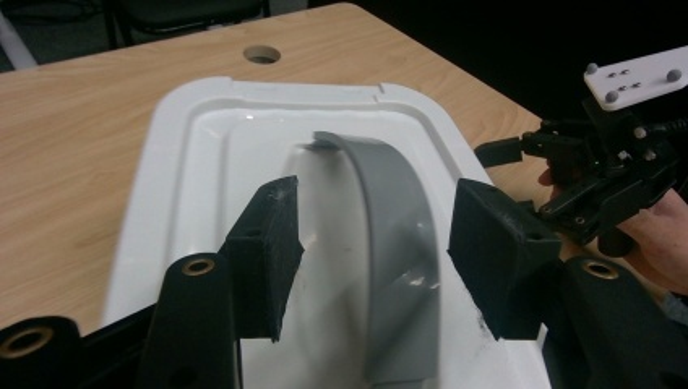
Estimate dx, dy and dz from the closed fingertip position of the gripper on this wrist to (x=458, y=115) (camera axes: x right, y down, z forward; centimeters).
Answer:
(14.0, -11.1, 34.8)

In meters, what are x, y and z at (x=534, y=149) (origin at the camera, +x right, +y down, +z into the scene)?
(0.168, -0.040, 0.310)

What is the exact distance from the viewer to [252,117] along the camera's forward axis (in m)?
0.198

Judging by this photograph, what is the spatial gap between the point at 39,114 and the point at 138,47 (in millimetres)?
150

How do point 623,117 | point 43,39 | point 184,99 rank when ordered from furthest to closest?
point 43,39
point 623,117
point 184,99

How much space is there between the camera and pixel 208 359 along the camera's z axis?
0.162 ft

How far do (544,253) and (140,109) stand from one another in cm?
40.3

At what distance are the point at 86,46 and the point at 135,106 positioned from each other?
59.06 inches

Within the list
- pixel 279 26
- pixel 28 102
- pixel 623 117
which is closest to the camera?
pixel 623 117

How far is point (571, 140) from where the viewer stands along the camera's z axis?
0.287 m

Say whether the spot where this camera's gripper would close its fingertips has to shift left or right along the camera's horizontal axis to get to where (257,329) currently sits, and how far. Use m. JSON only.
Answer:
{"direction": "left", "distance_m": 0.029}

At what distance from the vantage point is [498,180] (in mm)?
391

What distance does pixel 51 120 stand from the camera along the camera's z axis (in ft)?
1.105

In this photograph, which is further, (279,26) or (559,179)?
(279,26)

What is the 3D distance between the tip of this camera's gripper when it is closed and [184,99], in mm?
130

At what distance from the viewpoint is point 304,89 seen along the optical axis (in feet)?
0.700

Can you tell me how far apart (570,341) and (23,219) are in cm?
35.3

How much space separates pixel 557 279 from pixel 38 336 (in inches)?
3.74

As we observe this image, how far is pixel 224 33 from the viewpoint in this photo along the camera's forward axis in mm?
495

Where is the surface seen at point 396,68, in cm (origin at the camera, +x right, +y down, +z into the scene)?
(7.6, -18.3, 51.1)

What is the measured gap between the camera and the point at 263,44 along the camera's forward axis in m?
0.494

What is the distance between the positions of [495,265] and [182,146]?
5.73 inches

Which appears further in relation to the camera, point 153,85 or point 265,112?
point 153,85

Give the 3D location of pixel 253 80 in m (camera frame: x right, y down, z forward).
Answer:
(-0.112, -0.142, 0.436)

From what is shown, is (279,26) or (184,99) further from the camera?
(279,26)

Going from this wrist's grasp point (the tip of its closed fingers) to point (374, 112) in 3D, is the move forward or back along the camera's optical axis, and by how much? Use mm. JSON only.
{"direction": "forward", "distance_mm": 110}

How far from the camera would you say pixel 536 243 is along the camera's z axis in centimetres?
7.3
